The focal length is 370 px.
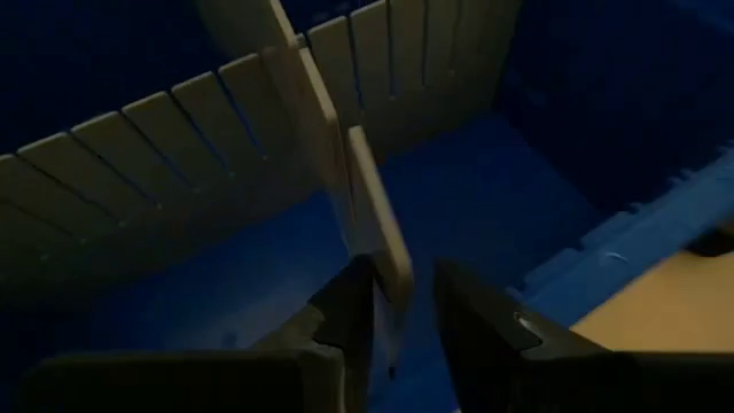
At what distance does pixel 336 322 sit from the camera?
0.07 meters

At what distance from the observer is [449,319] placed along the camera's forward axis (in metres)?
0.09

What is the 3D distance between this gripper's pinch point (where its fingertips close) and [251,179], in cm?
13.7

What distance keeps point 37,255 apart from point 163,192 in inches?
2.62

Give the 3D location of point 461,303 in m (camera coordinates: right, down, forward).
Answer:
(0.020, 0.020, 0.081)

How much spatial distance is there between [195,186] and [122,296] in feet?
0.33

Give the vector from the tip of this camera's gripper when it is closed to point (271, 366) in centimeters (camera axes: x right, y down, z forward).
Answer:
(-2.0, -0.4, -7.4)

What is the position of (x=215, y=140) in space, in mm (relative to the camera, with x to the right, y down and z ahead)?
(-75, -33, 182)

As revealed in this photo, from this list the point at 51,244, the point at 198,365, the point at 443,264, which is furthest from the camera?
the point at 51,244

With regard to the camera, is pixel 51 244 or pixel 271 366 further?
pixel 51 244

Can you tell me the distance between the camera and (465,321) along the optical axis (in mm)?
80

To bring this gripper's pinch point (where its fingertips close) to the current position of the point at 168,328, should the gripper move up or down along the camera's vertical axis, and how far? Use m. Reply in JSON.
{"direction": "down", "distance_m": 0.055}

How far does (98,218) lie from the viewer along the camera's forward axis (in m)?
0.18

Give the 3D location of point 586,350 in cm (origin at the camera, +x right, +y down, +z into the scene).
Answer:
(3.4, 2.2, 5.8)

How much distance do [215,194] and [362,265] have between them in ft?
0.47

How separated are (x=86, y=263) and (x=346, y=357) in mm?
205

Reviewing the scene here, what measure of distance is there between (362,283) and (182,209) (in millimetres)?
159

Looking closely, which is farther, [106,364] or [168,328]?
[168,328]

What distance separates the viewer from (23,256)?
0.588ft

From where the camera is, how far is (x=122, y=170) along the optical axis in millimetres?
171

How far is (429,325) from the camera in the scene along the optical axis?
22.0 cm

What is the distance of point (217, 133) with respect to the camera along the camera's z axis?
180 millimetres

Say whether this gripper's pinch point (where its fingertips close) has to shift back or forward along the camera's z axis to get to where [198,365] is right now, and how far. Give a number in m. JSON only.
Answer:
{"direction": "back", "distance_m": 0.074}

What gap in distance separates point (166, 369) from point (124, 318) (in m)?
0.24

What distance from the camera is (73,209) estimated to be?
0.568 ft

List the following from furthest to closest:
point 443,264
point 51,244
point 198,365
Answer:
point 51,244 → point 443,264 → point 198,365

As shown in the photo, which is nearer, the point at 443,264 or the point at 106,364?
the point at 106,364
